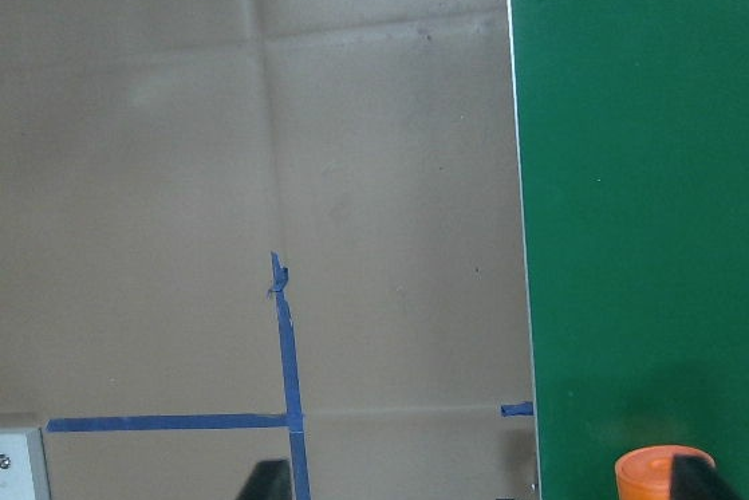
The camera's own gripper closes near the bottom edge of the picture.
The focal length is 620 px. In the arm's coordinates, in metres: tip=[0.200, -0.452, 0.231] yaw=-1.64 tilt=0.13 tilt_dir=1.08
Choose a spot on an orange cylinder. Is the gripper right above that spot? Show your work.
Orange cylinder: at (645, 469)
Spot straight below the gripper: (497, 325)
Gap right in the picture: about 0.072 m
Gap up in the picture: about -0.056 m
Picture right, in the arm's axes = (cos(yaw), sin(yaw)) = (cos(-1.64), sin(-1.64)) = (-0.069, -0.998)
Picture up, in the arm's axes = (-sin(yaw), cos(yaw)) = (0.998, -0.069)
Move = gap right * picture right + gap up * picture up = 0.072 * (-0.069, -0.998) + (-0.056) * (0.998, -0.069) = (-0.061, -0.068) m
New position = tip + move = (0.200, -0.452) + (-0.061, -0.068) = (0.139, -0.520) m
Distance to move = sqrt((-0.061)^2 + (-0.068)^2) = 0.091 m
Lined up (within 0.02 m)? 0.091 >= 0.02, so no
